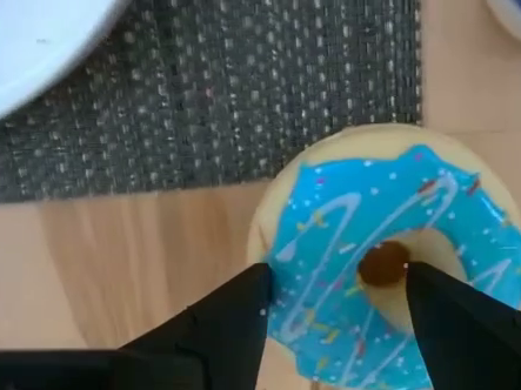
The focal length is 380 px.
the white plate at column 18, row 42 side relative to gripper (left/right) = left
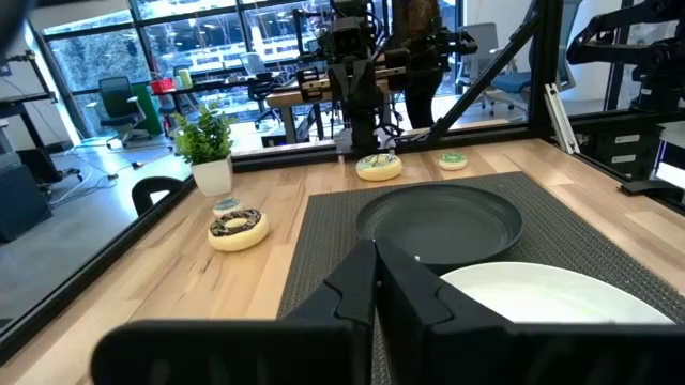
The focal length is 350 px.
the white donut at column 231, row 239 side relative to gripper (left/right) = left
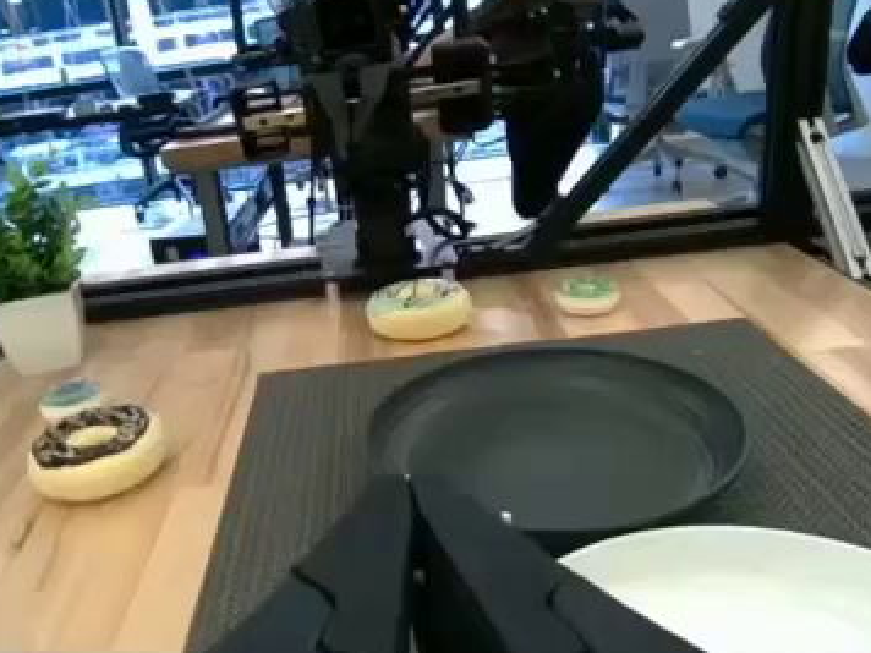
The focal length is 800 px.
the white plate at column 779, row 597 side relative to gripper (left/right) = right
